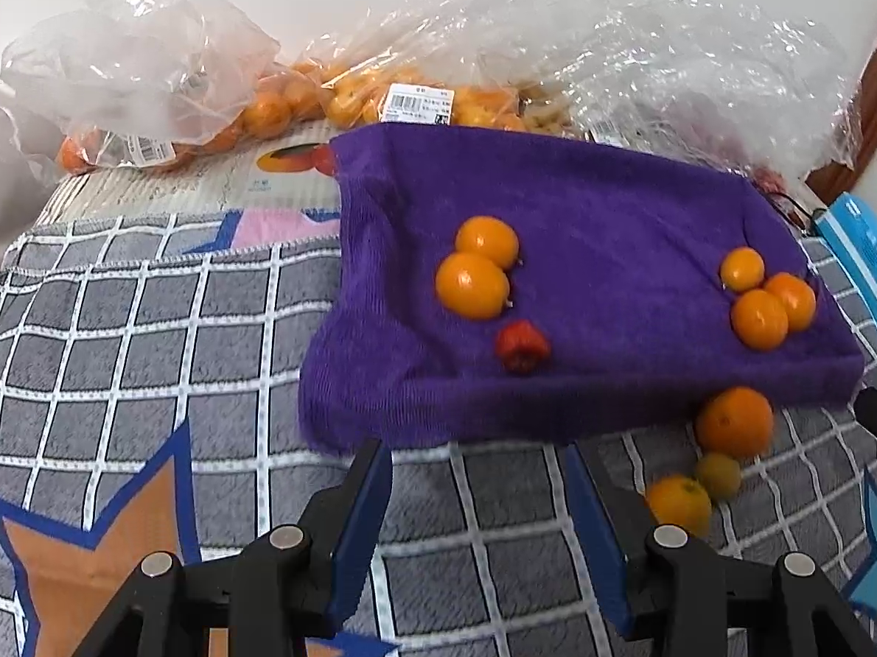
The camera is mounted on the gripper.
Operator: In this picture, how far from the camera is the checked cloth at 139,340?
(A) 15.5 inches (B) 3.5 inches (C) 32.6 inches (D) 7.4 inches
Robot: D
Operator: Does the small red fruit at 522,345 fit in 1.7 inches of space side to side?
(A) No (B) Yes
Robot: B
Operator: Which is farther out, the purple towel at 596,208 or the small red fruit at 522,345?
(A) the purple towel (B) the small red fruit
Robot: A
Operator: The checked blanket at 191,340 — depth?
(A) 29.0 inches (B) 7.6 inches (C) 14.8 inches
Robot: B
